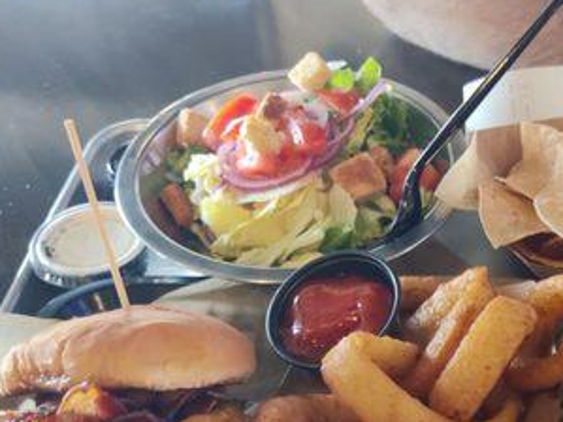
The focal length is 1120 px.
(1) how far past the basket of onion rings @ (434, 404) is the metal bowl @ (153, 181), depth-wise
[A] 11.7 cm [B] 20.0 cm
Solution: [B] 20.0 cm
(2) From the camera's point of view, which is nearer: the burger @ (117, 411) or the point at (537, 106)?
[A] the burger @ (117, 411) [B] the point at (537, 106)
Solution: [A] the burger @ (117, 411)
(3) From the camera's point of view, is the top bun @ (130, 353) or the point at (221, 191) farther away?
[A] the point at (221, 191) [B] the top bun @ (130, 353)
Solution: [A] the point at (221, 191)
